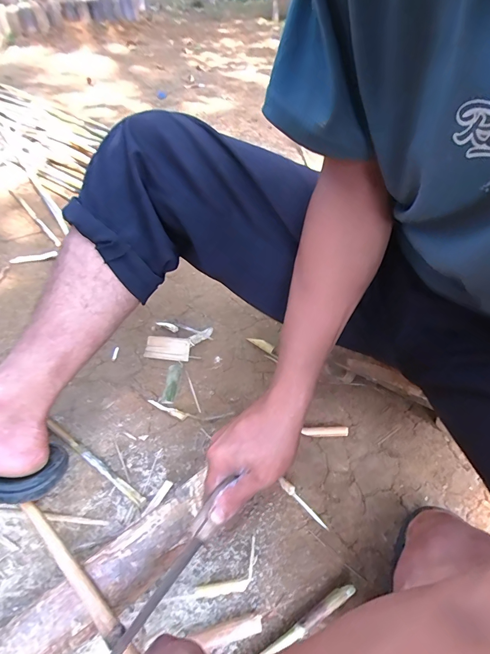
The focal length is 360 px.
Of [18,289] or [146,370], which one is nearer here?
[146,370]

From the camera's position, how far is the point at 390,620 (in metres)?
0.176

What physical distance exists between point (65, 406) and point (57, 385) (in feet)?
0.504

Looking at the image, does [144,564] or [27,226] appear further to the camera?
[27,226]

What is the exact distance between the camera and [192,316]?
75.4cm

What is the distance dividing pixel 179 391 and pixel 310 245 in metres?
0.371

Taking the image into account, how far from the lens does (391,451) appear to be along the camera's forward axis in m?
0.536

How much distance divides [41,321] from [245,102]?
1753mm

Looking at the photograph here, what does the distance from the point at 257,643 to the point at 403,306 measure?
0.390 m

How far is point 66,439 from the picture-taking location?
539 millimetres

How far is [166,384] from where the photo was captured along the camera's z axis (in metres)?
0.633

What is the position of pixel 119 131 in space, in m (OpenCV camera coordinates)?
(-0.161, -0.251, 0.467)

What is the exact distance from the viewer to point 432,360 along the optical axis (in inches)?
13.93

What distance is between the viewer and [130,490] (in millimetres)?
474

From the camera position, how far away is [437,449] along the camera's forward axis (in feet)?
1.779

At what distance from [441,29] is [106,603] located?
50.8cm

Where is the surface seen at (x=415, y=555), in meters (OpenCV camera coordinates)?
(0.174, 0.232, 0.370)

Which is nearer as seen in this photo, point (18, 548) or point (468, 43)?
point (468, 43)

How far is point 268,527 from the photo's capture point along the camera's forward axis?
0.474 m

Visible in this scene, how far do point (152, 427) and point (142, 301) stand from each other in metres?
0.203

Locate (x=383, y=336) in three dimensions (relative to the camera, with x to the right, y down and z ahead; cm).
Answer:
(15.4, 1.1, 40.5)

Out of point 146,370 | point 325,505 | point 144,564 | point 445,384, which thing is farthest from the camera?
point 146,370

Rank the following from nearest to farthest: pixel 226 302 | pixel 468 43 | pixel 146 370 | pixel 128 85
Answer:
pixel 468 43, pixel 146 370, pixel 226 302, pixel 128 85
